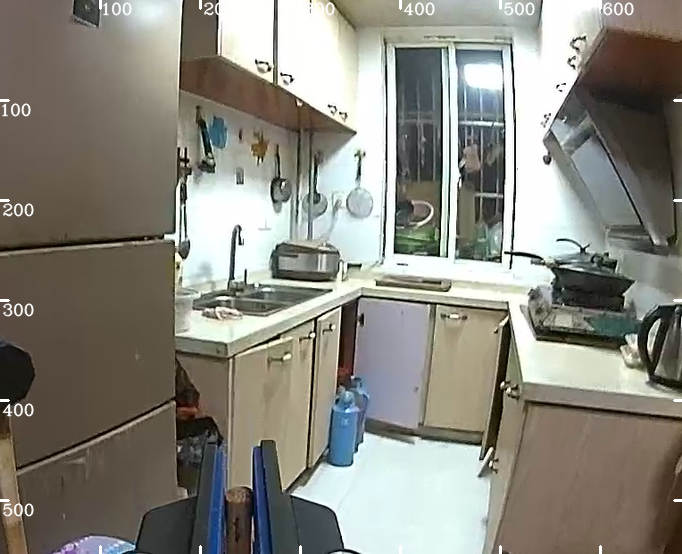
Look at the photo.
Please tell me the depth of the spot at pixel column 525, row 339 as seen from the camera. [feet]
5.8
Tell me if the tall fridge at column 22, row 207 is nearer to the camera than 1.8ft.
no
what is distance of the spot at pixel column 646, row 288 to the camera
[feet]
6.1
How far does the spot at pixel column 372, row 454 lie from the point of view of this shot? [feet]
8.7
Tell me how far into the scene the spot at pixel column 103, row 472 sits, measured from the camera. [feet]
2.9
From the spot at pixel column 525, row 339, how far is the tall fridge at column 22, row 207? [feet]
5.1
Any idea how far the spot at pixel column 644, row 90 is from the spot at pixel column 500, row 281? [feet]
5.4
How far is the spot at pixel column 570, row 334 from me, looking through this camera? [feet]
5.9
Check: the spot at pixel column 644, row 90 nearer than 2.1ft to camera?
no
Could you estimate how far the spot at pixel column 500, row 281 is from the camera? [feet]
10.1
